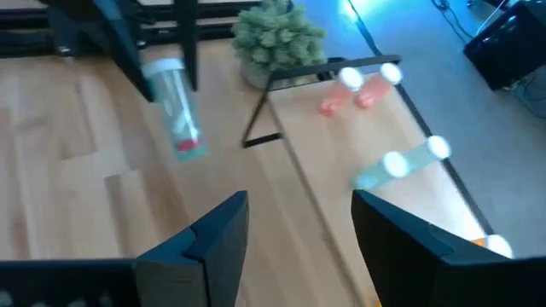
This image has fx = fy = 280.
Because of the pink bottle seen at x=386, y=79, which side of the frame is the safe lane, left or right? Left.
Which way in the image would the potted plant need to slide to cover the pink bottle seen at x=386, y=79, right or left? Right.
